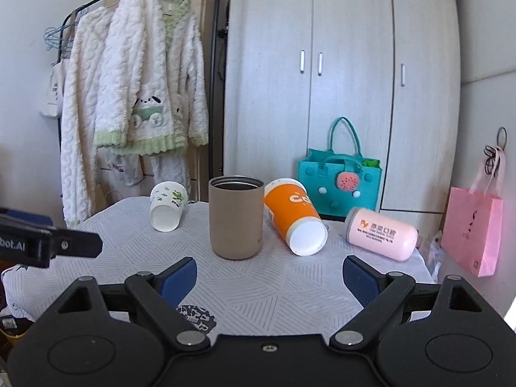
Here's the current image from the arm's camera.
Input: Where would you grab the pink cup at <383, 233>, its left or right side, to pull it out toward the nearest side edge of the image?
Output: right
Input: Imagine a barrier running down the left edge of the frame. Which would be nearer to it sideways, the orange cup at <295, 217> or the pink cup at <383, 233>?
Output: the orange cup
